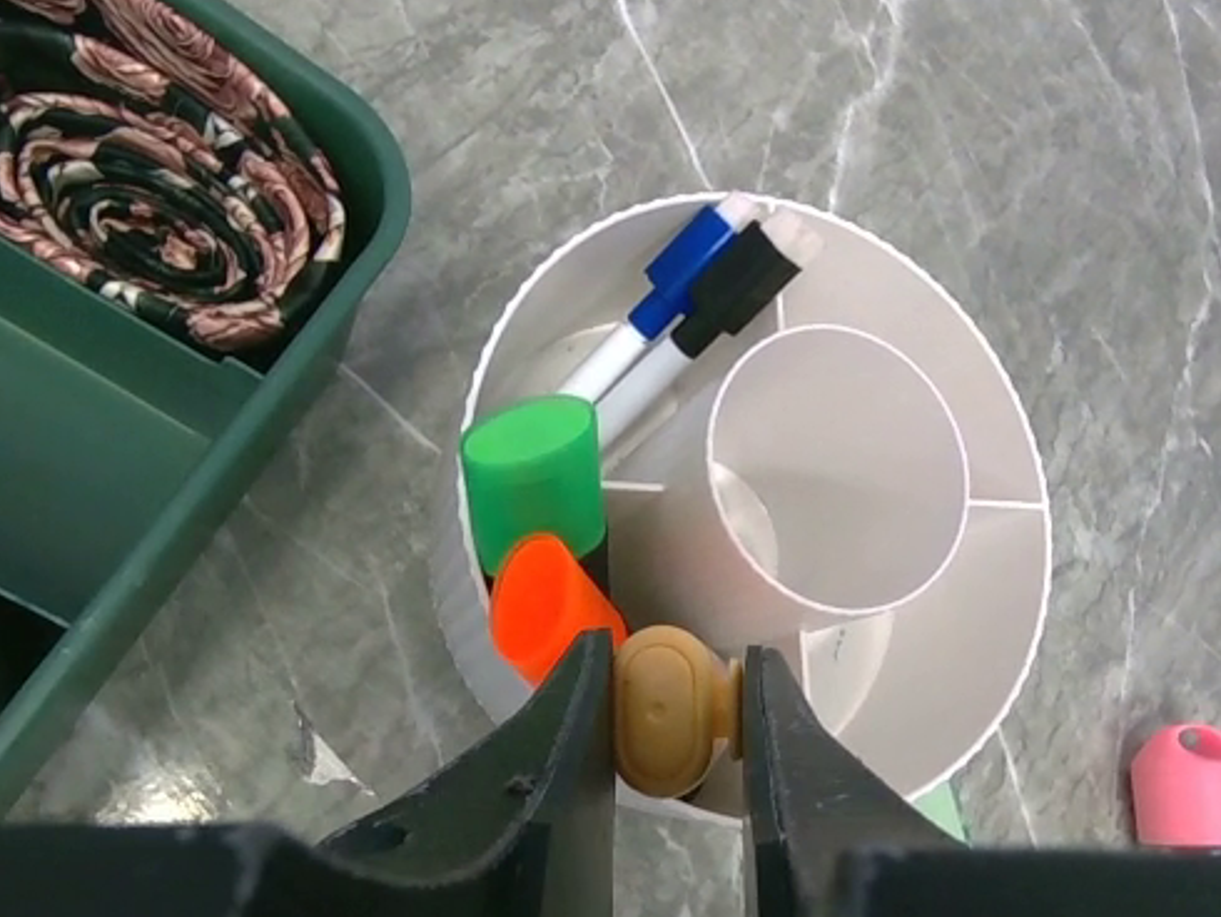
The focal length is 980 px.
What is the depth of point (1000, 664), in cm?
24.6
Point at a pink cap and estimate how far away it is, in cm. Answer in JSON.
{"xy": [1194, 783], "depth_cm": 33.1}
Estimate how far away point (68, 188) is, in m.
0.227
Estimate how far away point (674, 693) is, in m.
0.123
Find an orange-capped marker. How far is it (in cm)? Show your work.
Position in the image: (546, 601)
Endpoints: (498, 650), (589, 577)
Size in pixels = √((589 − 498)² + (650 − 577)²) = 117 px
Physical size ≈ 2.1 cm
Depth = focal length × physical size / size in pixels = 980 × 2.1 / 117 = 17.6 cm
